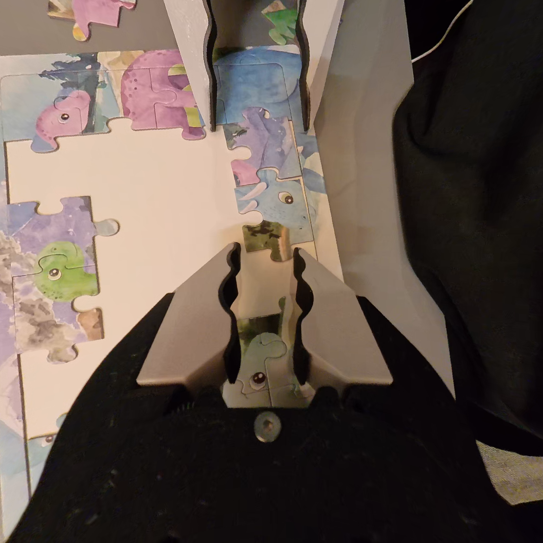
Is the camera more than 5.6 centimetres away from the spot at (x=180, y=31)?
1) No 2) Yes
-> 2
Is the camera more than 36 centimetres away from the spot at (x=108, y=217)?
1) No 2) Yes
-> 1
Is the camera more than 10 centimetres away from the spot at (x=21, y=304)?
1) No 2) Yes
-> 2
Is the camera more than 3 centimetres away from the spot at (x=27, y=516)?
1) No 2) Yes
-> 2
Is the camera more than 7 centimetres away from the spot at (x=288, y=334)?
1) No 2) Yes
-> 2
